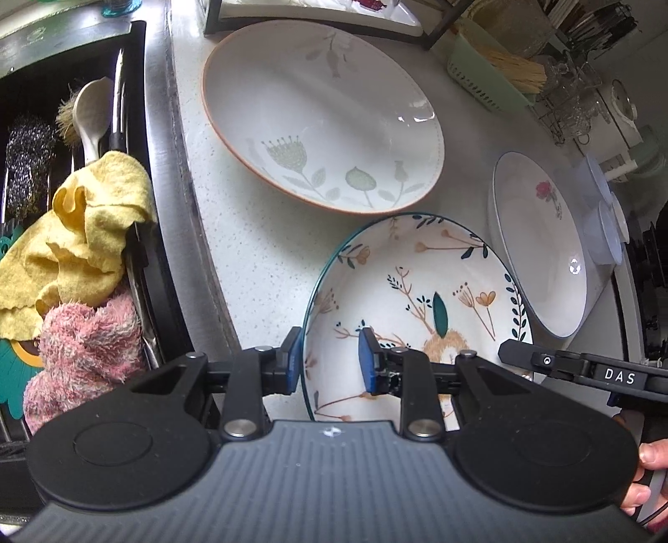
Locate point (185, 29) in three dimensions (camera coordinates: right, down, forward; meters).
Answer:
(-0.133, -0.210, 0.200)

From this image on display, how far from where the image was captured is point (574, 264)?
30.5cm

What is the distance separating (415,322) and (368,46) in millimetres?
234

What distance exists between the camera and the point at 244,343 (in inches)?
6.31

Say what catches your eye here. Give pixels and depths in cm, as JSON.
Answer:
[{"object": "speckled tabletop", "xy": [250, 233], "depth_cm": 17.9}, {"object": "teal-rimmed floral plate", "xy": [417, 309], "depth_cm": 20.4}]

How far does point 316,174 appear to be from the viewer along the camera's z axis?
20.2 cm

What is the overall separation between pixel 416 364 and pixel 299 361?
2.09 inches

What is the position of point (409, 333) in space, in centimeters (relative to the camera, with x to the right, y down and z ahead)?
(5.0, 4.7, 19.6)

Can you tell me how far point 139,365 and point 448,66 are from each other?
447 millimetres

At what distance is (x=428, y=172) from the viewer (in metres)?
0.22

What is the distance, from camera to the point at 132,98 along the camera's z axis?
179 millimetres

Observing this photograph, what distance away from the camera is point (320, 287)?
16.0cm

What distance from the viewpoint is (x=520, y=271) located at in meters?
0.27

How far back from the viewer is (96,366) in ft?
0.44

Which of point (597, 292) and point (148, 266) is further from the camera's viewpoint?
point (597, 292)

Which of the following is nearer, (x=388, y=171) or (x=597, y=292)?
(x=388, y=171)

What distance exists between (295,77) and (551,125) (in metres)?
0.53

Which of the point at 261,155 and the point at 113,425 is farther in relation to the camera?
the point at 261,155
